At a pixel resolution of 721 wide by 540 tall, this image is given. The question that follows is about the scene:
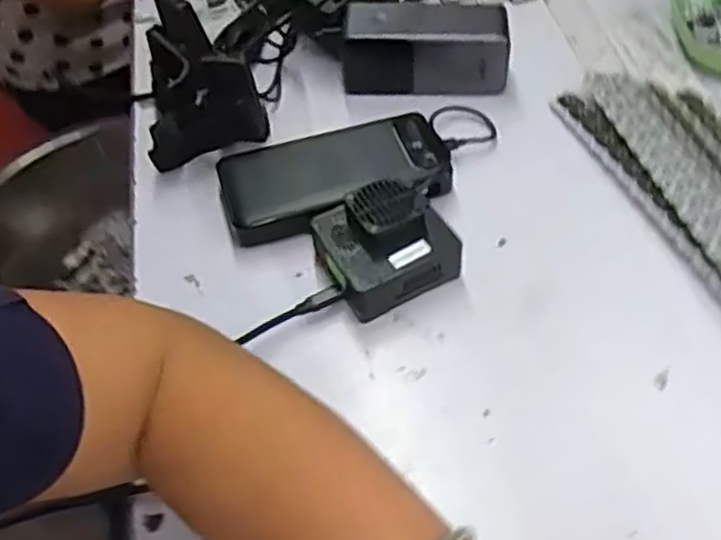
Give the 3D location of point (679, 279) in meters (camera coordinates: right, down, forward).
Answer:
(0.209, 0.007, 0.465)

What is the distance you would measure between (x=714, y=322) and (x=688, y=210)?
8.3 centimetres

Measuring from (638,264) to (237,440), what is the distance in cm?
30.5

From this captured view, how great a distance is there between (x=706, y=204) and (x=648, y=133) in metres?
0.08

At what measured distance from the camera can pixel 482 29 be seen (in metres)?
0.56

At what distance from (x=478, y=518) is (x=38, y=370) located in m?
0.24

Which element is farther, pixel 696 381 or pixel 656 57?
pixel 656 57

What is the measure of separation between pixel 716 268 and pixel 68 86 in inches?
29.97

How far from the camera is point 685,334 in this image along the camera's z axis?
1.438ft

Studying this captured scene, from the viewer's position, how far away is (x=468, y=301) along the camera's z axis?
1.532 ft

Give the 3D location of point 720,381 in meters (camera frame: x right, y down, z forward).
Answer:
(0.214, 0.067, 0.417)

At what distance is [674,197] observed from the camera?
49.3 cm

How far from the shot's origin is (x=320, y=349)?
453mm

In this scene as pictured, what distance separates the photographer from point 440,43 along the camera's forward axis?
560mm

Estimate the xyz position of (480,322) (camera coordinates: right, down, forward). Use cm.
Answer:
(7.6, 3.3, 45.1)

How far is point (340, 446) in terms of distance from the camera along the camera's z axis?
0.992ft

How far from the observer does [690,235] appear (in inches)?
18.65

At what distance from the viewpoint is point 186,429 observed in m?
0.29

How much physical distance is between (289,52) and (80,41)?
14.20 inches
